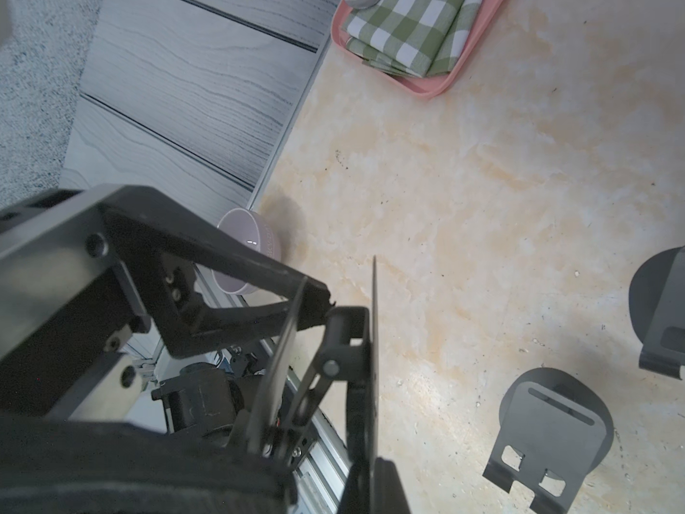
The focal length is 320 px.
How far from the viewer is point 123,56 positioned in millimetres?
467

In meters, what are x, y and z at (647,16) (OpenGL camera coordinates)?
(0.245, 0.180, -0.250)

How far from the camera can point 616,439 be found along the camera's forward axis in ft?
0.736

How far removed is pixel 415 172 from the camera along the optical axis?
1.228 ft

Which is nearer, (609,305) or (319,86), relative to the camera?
(609,305)

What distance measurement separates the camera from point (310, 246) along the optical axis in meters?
0.472

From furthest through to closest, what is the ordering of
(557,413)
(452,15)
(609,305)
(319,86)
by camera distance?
(319,86)
(452,15)
(609,305)
(557,413)

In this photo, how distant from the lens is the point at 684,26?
23.5 centimetres

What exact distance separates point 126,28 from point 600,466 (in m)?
0.671

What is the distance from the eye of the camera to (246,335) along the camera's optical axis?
0.136m

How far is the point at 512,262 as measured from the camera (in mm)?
293

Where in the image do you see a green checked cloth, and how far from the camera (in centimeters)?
(410,25), 38.0 centimeters

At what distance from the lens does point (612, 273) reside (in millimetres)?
242

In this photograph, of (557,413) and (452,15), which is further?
(452,15)

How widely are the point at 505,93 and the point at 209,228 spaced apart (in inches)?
12.57

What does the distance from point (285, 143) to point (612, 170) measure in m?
0.433

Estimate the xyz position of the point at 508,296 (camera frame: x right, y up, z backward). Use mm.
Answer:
(159, -35, -291)

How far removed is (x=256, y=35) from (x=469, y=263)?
43.8 cm
